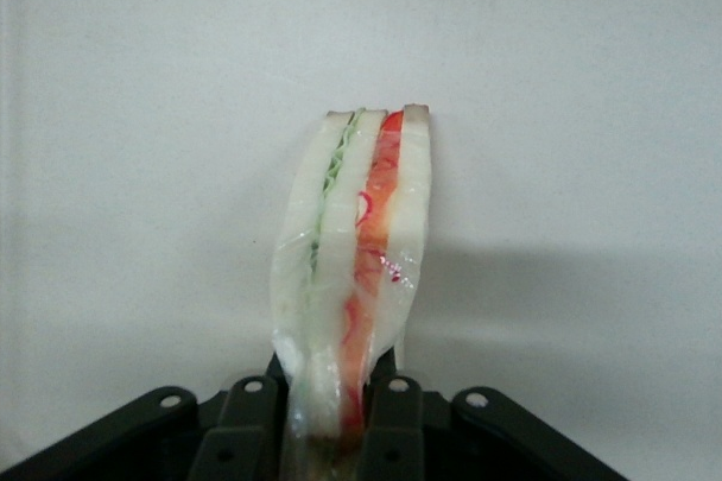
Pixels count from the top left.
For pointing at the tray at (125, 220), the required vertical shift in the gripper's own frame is up.
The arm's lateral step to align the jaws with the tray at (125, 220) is 104 millimeters to the left.
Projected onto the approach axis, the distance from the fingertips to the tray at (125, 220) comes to 58 millimeters.
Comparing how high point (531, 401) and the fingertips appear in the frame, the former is lower.
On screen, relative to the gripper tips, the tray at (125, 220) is higher.
